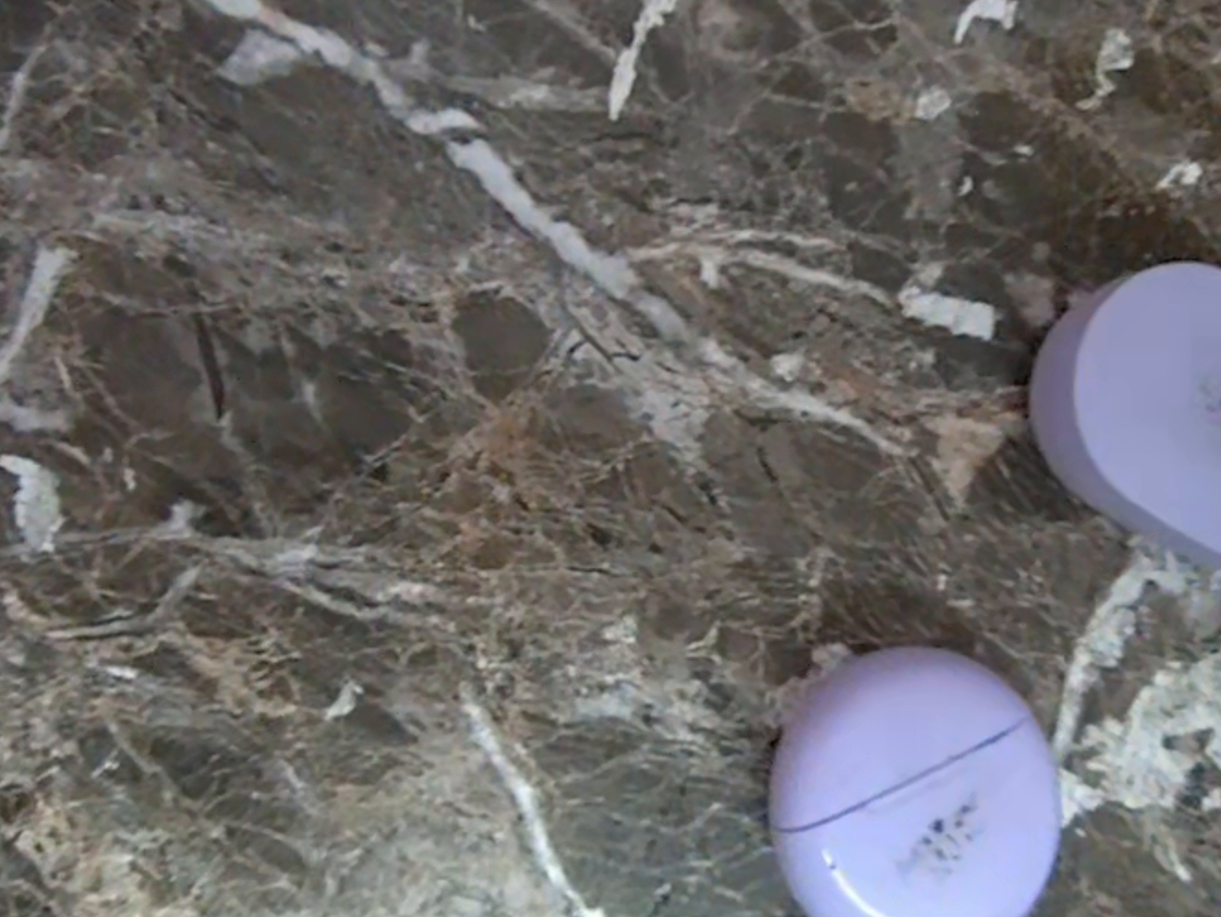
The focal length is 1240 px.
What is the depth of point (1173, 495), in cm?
20.0
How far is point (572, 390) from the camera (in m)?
0.22
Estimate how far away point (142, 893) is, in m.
0.21
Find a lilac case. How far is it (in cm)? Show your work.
Pixel: (910, 779)
Edge pixels: (771, 808), (1059, 808)
Size in pixels = 1059 - 771 = 288 px
Physical size ≈ 4.8 cm
Distance from the camera = focal length · physical size / size in pixels = 1240 · 4.8 / 288 = 20.7 cm
